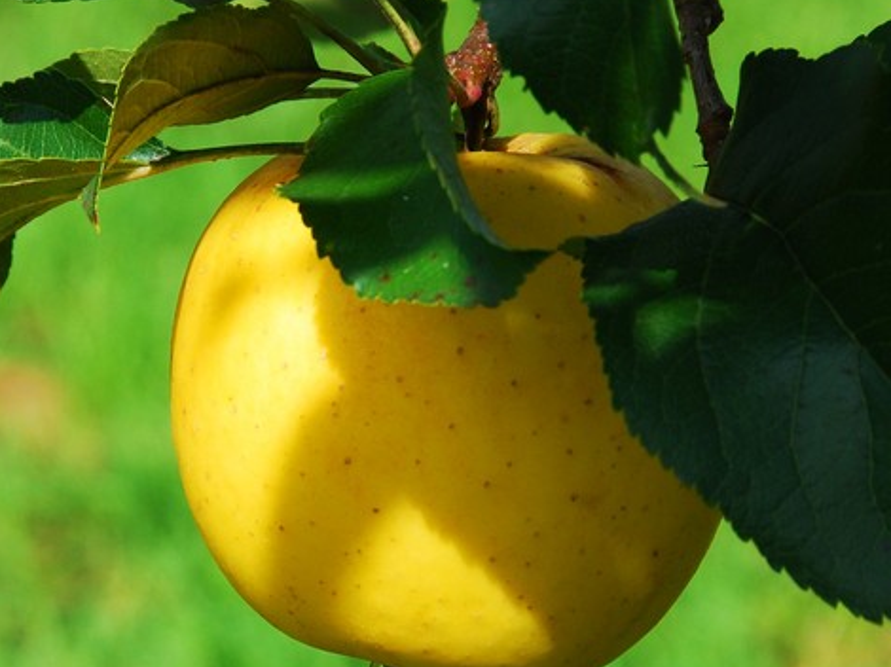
Query: What's the actual width across the partially visible apple at column 429, row 438?
Result: 7.6 centimetres
Query: Any idea how wide the apple stem at column 476, row 84 is?
Result: 0.6 centimetres
Query: Estimate depth: the partially visible apple at column 429, row 438.
Result: 41.5 centimetres
